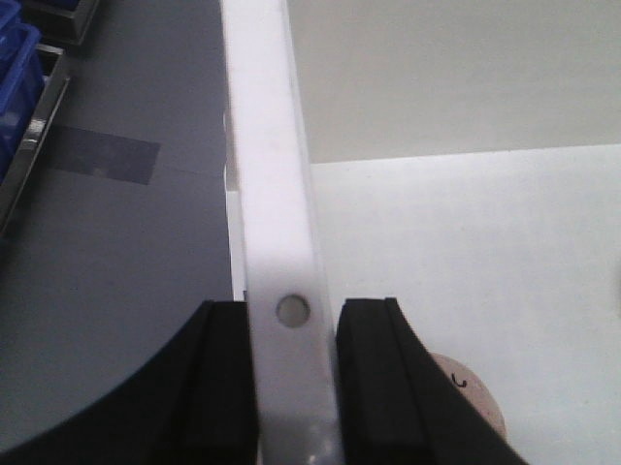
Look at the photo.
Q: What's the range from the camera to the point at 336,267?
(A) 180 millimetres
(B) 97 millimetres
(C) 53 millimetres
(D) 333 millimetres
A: (D)
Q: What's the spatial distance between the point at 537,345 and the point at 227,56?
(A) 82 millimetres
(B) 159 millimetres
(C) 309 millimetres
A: (C)
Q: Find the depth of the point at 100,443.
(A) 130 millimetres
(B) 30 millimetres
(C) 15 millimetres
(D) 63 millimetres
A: (D)
